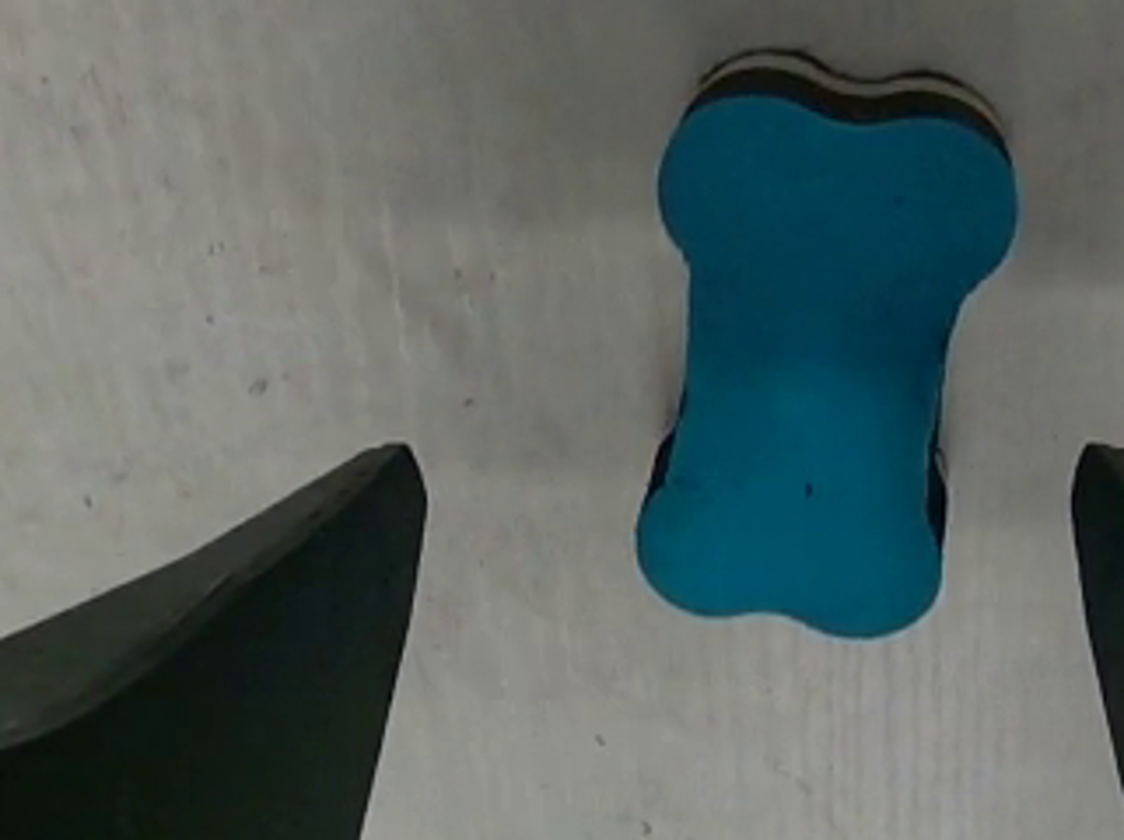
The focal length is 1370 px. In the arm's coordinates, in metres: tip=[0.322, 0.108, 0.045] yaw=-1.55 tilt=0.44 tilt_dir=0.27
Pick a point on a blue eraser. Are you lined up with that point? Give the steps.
Blue eraser: at (838, 211)
Spot straight below the gripper: (757, 415)
Gap right in the image ≈ 0.010 m
Gap up in the image ≈ 0.027 m
Image right, in the arm's axes = (cos(yaw), sin(yaw)) = (cos(-1.55), sin(-1.55)) = (0.021, -1.000)
Image up, in the arm's axes = (-sin(yaw), cos(yaw)) = (1.000, 0.021)
Move = gap right · image right + gap up · image up = 0.010 · (0.021, -1.000) + 0.027 · (1.000, 0.021) = (0.027, -0.009) m
Goal = tip + move = (0.322, 0.108) + (0.027, -0.009) = (0.349, 0.099) m
Distance to move = √(0.027² + (-0.009)²) = 0.028 m
Lined up (within 0.02 m)? 0.028 ≥ 0.02, so no
